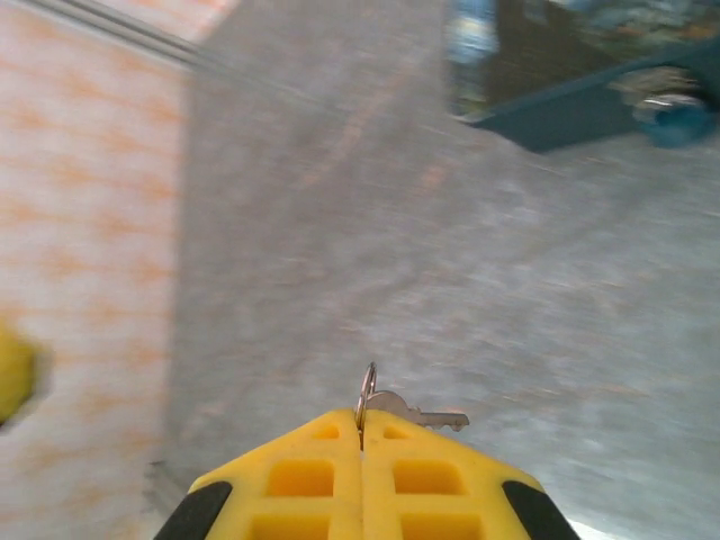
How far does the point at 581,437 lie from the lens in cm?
23.5

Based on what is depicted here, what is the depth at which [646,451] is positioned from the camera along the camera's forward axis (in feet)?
0.70

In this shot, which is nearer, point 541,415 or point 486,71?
point 486,71

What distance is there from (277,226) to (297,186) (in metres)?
0.05

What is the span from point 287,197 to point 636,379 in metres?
0.36

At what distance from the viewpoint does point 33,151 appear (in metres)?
0.66

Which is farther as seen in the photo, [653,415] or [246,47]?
[246,47]

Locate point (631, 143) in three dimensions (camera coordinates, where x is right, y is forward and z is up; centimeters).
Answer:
(14.0, 22.9, 6.4)

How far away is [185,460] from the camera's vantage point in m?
0.62

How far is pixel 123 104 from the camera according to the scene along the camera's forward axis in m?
0.74

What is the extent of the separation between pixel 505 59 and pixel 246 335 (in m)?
0.42

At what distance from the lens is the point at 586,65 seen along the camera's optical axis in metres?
0.17

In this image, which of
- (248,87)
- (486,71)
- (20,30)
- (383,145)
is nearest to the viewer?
(486,71)

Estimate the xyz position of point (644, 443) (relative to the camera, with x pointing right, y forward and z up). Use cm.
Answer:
(13.7, 21.3, -8.7)

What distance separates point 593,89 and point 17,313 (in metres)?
0.76

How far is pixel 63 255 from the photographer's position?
0.67 meters

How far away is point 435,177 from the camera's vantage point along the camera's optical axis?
32.5 cm
